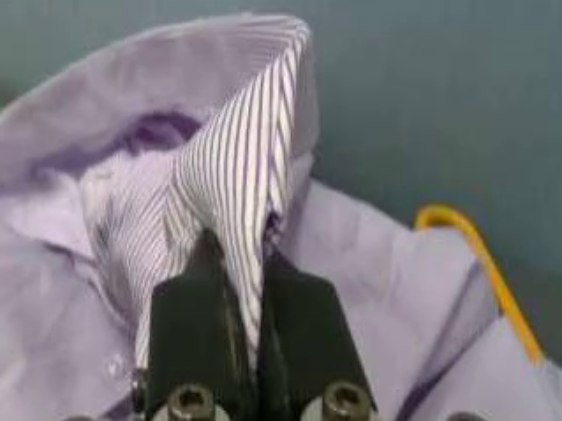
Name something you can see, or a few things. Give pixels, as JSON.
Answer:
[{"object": "shirt", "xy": [76, 201]}]

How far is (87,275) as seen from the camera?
1.145 feet

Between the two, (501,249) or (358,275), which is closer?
(358,275)

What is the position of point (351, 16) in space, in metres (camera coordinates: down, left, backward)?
(-0.128, -0.059, -0.538)

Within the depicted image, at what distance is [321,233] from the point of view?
389mm

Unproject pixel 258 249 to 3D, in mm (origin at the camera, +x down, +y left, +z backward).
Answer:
(6, 5, -123)

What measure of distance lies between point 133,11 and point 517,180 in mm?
386

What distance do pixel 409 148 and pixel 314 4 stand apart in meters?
0.137

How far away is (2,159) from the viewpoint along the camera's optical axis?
0.355 meters

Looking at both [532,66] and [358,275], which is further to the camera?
[532,66]

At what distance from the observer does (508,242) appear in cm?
58.8

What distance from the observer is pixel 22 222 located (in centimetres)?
35.0

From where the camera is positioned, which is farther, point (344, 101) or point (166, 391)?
point (344, 101)

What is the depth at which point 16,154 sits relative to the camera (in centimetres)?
35.6

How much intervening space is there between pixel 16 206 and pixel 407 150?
36.7 centimetres

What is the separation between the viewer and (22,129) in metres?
0.351

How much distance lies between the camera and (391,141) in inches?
22.72

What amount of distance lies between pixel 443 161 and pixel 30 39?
17.77 inches
